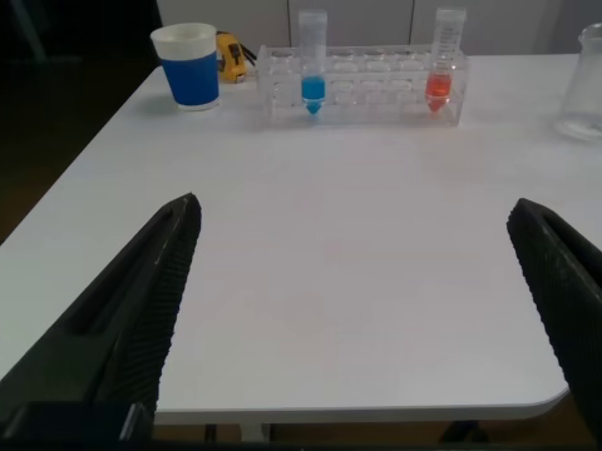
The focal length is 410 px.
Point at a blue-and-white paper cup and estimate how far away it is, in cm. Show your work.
Location: (186, 44)
Edge pixels: (183, 24), (185, 109)
Size in the image = sqrt((185 - 183)**2 + (109 - 24)**2) = 85 px
Actual size ~ 10.6 cm
Depth = focal length * actual size / size in the image = 410 * 10.6 / 85 = 51.1 cm
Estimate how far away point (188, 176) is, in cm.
41.2
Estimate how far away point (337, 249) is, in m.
0.325
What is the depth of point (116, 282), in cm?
8.4
